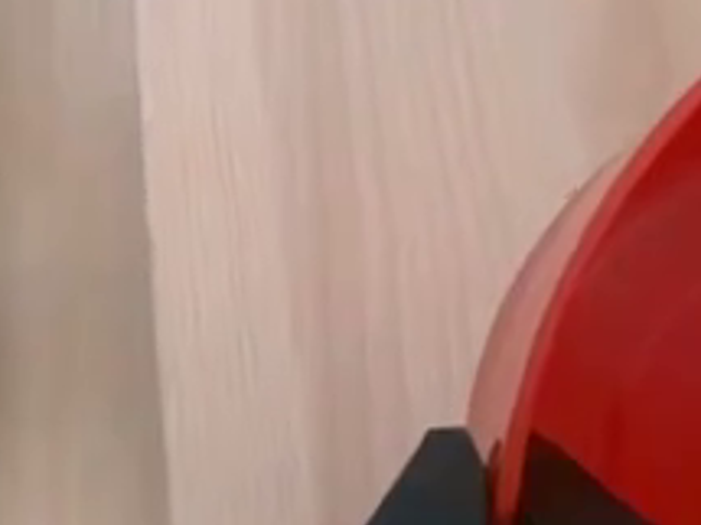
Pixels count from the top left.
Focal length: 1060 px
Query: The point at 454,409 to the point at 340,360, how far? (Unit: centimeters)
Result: 3.0 cm
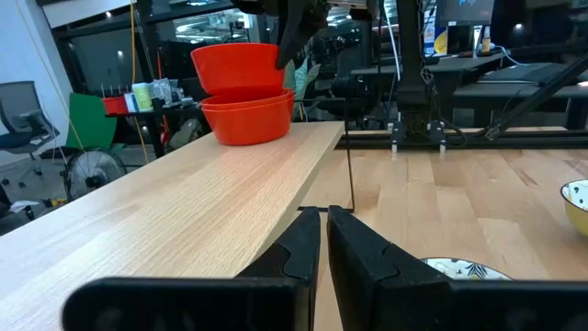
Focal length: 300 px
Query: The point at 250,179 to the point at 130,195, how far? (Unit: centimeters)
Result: 11.1 cm
